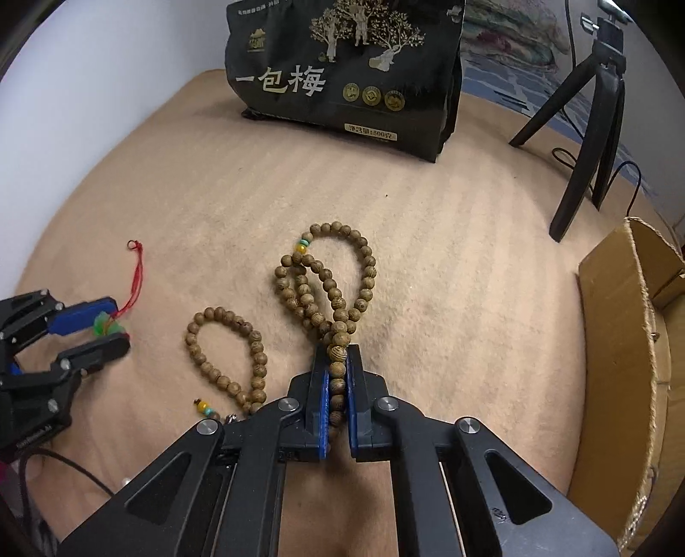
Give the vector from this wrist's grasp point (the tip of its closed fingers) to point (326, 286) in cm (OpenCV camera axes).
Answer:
(-0.7, -3.6, 0.4)

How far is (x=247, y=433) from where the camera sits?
2.50 inches

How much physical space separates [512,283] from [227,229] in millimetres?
187

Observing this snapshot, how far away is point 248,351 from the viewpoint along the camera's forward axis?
0.411ft

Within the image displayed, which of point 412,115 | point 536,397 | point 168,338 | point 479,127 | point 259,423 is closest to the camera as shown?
point 259,423

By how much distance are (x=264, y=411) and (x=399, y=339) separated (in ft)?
0.24

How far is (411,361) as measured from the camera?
0.12m

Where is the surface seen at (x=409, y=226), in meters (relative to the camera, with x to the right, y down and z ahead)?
(0.045, -0.036, 0.157)

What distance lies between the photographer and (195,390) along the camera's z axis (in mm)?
116

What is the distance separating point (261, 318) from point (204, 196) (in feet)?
0.40

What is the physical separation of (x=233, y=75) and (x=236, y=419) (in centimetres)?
31.4

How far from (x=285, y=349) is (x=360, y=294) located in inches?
1.84

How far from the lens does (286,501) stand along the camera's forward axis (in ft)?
0.29

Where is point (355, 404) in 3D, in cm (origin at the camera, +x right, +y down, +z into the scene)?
(0.6, 3.9, 7.9)

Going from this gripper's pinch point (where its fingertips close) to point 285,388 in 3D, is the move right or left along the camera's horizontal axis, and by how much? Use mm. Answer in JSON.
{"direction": "left", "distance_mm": 25}

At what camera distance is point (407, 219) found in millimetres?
160

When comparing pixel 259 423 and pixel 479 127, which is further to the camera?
pixel 479 127

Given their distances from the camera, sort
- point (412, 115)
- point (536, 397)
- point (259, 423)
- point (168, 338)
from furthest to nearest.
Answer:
1. point (412, 115)
2. point (168, 338)
3. point (536, 397)
4. point (259, 423)

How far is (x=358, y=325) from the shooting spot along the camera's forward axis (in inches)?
5.06

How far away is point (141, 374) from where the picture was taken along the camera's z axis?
0.393ft

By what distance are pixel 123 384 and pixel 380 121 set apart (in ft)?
0.87

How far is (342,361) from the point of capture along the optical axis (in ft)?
0.35

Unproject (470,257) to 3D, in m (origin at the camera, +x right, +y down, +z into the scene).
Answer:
(0.080, -0.016, 0.144)

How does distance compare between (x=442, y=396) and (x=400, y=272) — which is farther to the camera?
(x=400, y=272)

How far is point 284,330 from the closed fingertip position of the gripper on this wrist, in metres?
0.03

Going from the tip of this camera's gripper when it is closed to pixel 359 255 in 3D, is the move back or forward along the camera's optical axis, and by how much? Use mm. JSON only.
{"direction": "forward", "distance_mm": 19}
